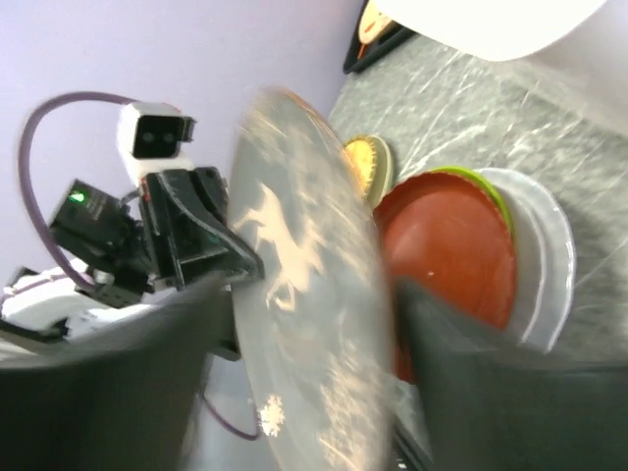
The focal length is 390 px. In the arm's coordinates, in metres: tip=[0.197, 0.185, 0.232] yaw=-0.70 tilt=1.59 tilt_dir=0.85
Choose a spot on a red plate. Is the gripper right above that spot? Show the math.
Red plate: at (444, 231)
Where the gripper would land: (337, 292)
Error right in the picture ~ -0.042 m (as if seen from straight overhead; perspective puts the point's pixel right of the landing spot)
Error up in the picture ~ 0.133 m
Picture right, in the arm's axes = (cos(yaw), sin(yaw)) = (cos(-0.70), sin(-0.70)) = (0.765, -0.644)
Picture up, in the arm's axes = (-sin(yaw), cos(yaw)) = (0.644, 0.765)
Move = error right * picture right + error up * picture up = -0.042 * (0.765, -0.644) + 0.133 * (0.644, 0.765) = (0.054, 0.129) m
Target = tip + move = (0.197, 0.185) + (0.054, 0.129) = (0.251, 0.314) m
Length of the move = sqrt(0.054**2 + 0.129**2) = 0.140 m
Lined up (within 0.02 m)? 0.140 >= 0.02, so no
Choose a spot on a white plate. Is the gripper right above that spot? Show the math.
White plate: at (524, 188)
Where the gripper would land: (337, 292)
Error right in the picture ~ 0.023 m
Error up in the picture ~ 0.140 m
Picture right, in the arm's axes = (cos(yaw), sin(yaw)) = (cos(-0.70), sin(-0.70)) = (0.765, -0.644)
Picture up, in the arm's axes = (-sin(yaw), cos(yaw)) = (0.644, 0.765)
Move = error right * picture right + error up * picture up = 0.023 * (0.765, -0.644) + 0.140 * (0.644, 0.765) = (0.108, 0.092) m
Target = tip + move = (0.197, 0.185) + (0.108, 0.092) = (0.305, 0.277) m
Length of the move = sqrt(0.108**2 + 0.092**2) = 0.142 m
Lined up (within 0.02 m)? 0.142 >= 0.02, so no
